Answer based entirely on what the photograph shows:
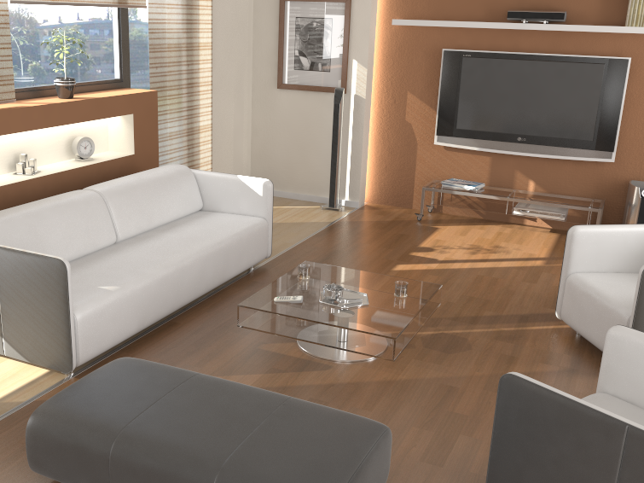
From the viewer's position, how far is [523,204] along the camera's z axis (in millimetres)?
6988

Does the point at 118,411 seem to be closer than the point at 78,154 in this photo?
Yes

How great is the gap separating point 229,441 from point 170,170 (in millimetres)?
3188

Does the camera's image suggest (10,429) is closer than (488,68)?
Yes

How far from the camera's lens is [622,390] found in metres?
3.10

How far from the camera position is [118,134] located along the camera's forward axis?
5.91m

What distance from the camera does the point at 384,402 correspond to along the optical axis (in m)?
3.75

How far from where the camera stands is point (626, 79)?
6522mm

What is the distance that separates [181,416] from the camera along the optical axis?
112 inches

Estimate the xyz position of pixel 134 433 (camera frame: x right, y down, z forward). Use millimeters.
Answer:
(-685, 700, 2720)

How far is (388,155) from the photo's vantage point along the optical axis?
759cm

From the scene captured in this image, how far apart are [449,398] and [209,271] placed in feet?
5.93

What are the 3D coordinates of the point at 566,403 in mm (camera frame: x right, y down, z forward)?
(790, 523, 2481)

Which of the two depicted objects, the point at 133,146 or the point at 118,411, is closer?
the point at 118,411

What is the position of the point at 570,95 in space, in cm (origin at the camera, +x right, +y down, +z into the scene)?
(215, -127, 671)

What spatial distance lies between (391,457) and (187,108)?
424 centimetres

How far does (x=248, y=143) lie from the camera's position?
784 centimetres

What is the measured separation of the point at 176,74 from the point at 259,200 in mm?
1606

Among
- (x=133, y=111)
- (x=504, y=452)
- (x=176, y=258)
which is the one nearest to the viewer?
(x=504, y=452)

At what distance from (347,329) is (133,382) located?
4.63 feet

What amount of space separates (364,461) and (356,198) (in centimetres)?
505

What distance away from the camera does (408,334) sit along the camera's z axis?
157 inches

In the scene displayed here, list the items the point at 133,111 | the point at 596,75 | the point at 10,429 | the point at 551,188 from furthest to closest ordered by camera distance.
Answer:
the point at 551,188 → the point at 596,75 → the point at 133,111 → the point at 10,429
